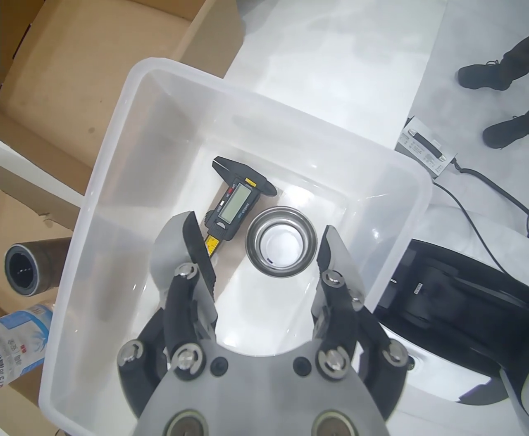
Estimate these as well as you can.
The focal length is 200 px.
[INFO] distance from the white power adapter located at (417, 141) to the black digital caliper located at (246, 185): 94 centimetres.
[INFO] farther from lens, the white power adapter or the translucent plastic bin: The white power adapter.
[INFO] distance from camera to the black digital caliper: 20 centimetres.
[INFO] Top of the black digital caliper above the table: 2 centimetres.
